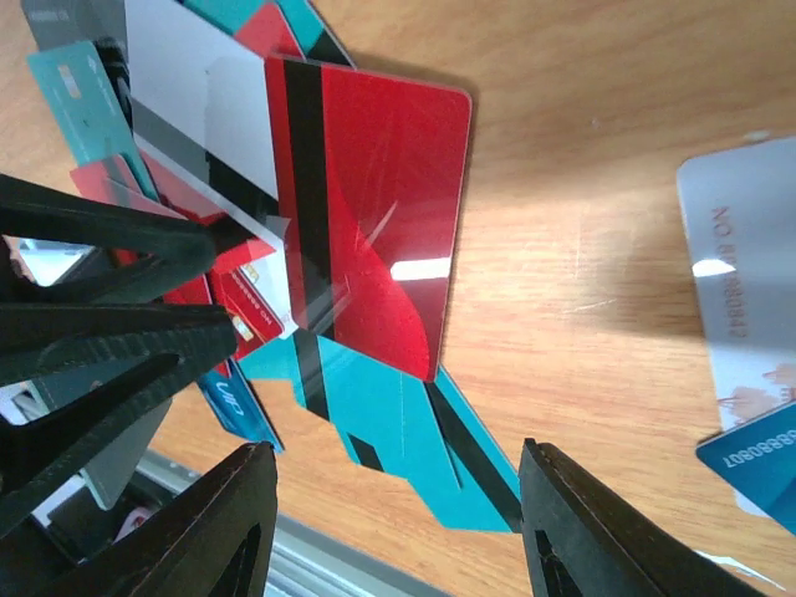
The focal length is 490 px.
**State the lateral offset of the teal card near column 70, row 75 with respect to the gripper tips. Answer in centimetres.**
For the teal card near column 70, row 75: 11.5 cm left.

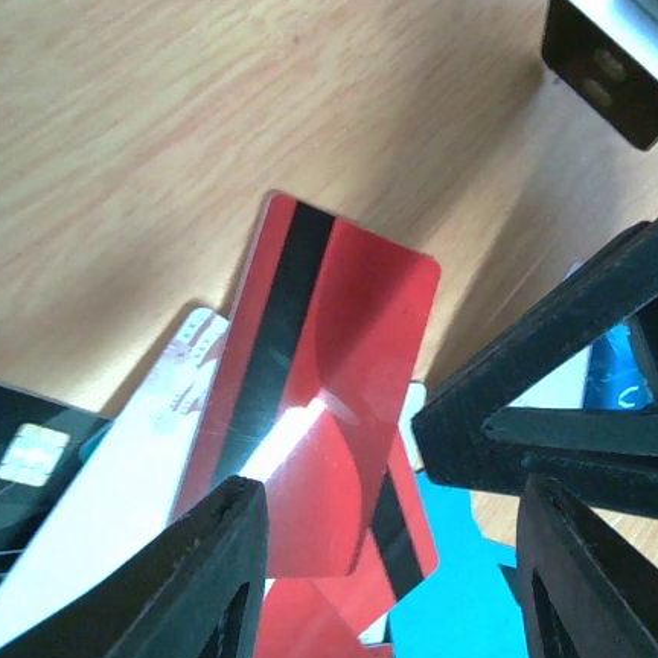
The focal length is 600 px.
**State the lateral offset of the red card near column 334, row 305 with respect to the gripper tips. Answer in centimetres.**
For the red card near column 334, row 305: 1.4 cm left.

